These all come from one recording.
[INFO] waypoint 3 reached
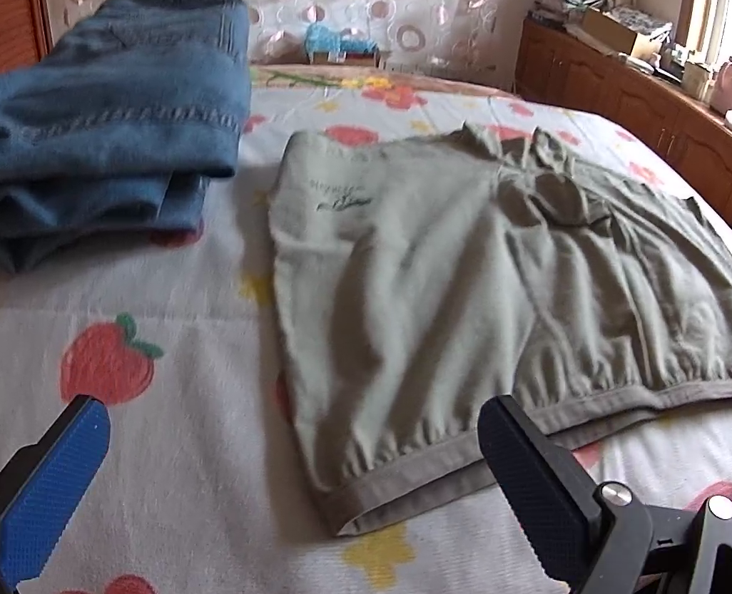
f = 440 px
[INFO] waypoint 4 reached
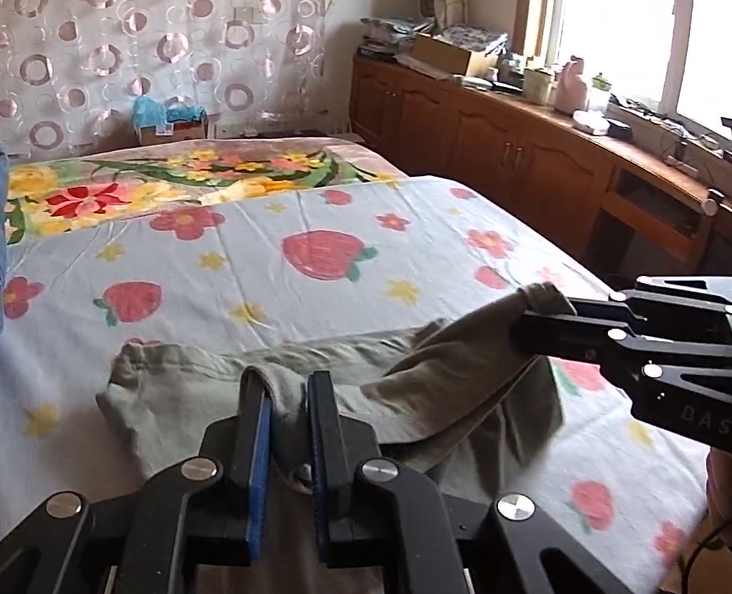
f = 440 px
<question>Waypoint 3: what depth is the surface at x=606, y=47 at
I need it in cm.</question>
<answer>138.7</answer>
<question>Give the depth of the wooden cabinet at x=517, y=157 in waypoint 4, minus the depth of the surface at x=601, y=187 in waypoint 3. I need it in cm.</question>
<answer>107.9</answer>
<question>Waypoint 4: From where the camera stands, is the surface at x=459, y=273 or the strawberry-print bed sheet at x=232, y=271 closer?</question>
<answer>strawberry-print bed sheet at x=232, y=271</answer>
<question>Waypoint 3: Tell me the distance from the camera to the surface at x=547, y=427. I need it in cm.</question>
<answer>16.7</answer>
